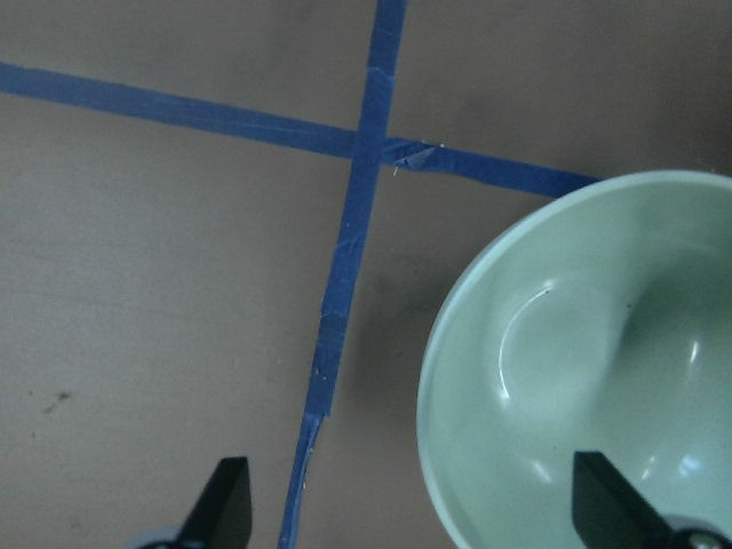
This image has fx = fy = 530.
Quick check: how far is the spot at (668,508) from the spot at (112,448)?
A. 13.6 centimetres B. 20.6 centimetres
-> B.
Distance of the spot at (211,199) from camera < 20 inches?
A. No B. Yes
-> B.
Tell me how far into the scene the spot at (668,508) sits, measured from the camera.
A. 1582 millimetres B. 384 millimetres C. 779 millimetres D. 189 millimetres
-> D.
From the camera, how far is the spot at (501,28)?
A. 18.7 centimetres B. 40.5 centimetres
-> A.
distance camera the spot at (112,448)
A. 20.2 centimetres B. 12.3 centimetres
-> A.
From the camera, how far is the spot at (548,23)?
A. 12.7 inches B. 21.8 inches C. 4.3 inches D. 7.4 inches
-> D.
